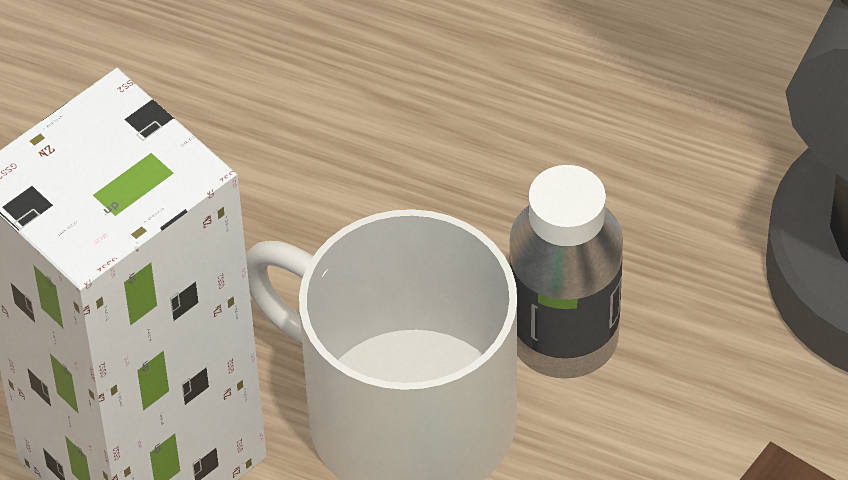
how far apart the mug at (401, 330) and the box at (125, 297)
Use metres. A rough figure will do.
0.2 m

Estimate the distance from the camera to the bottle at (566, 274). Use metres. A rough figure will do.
1.4 m

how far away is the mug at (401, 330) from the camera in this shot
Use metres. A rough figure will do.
1.5 m

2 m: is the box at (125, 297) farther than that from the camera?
no

